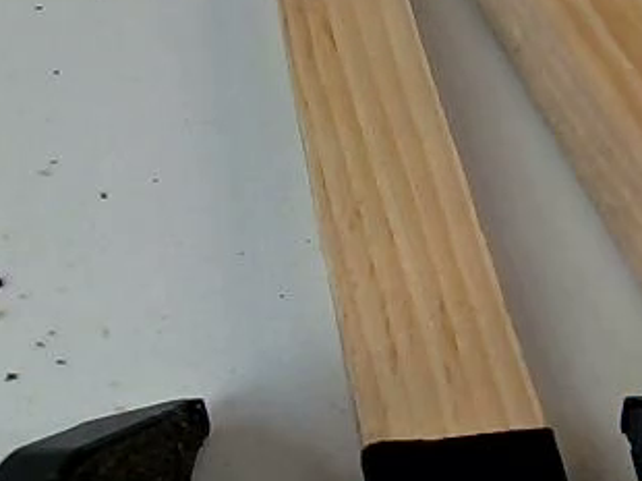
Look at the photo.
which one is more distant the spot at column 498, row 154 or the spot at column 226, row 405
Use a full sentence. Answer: Looking at the spot at column 498, row 154 and the spot at column 226, row 405, the one further back is the spot at column 498, row 154.
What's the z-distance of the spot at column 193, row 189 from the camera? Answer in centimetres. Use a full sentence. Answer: Judging by eye, the spot at column 193, row 189 is 13.1 centimetres from the camera.
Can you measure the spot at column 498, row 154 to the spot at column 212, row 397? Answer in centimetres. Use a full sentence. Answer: Measured in 3D, the distance from the spot at column 498, row 154 to the spot at column 212, row 397 is 7.7 centimetres.
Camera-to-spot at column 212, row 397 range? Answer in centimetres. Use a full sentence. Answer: The depth of the spot at column 212, row 397 is 10.7 centimetres.
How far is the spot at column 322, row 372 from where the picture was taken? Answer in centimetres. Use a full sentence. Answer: The spot at column 322, row 372 lies at roughly 10.8 centimetres from the camera.
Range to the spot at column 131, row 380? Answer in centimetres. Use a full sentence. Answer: From the lens, the spot at column 131, row 380 is about 10.9 centimetres away.
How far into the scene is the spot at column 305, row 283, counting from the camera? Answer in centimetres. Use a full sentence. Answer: The scene depth at the spot at column 305, row 283 is 11.9 centimetres.
